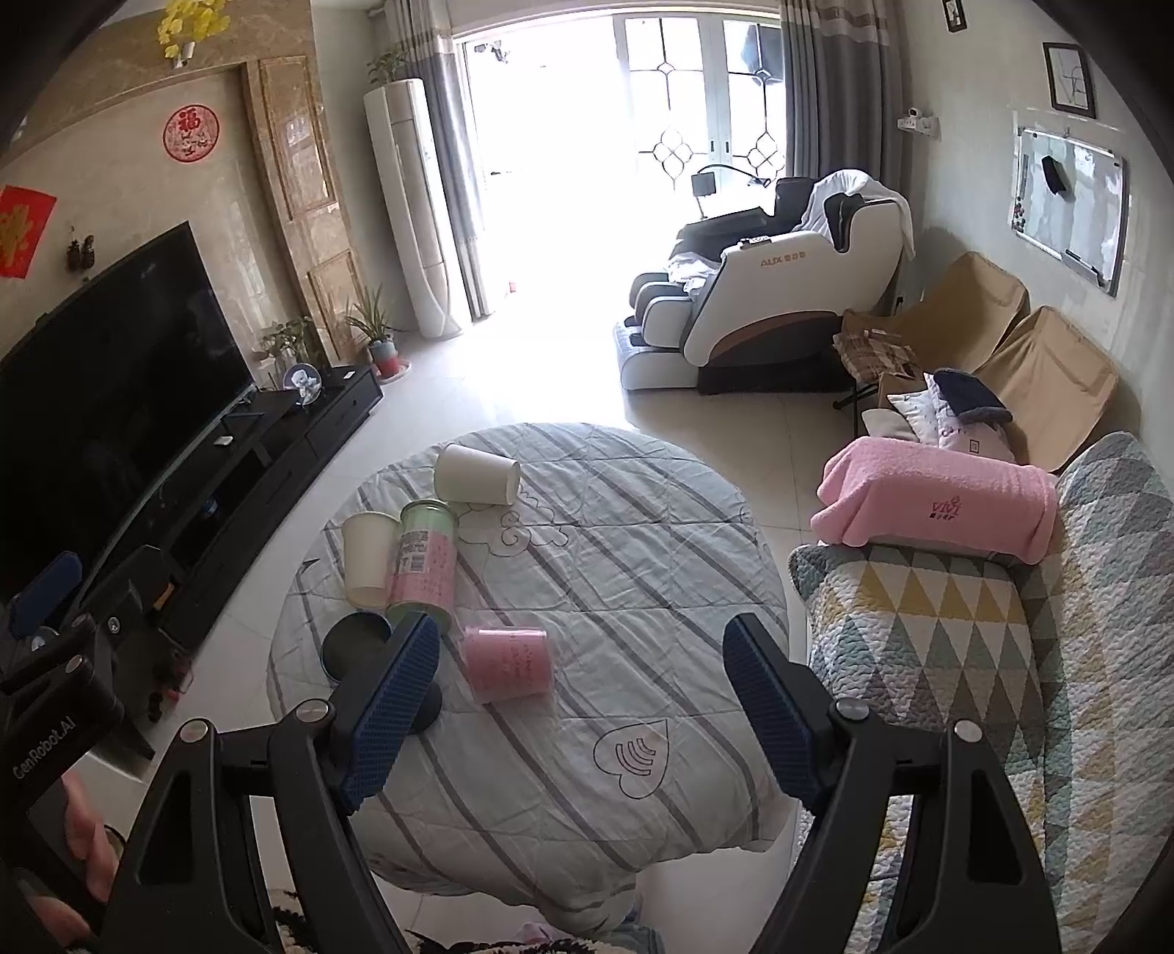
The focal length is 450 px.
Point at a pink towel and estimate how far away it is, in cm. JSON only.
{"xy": [882, 485], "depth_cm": 72.1}
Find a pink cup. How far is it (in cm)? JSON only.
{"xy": [507, 664], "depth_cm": 33.9}
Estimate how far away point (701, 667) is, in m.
0.371
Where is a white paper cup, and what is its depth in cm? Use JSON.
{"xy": [467, 475], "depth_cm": 50.3}
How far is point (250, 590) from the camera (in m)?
1.374
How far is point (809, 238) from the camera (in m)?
1.364
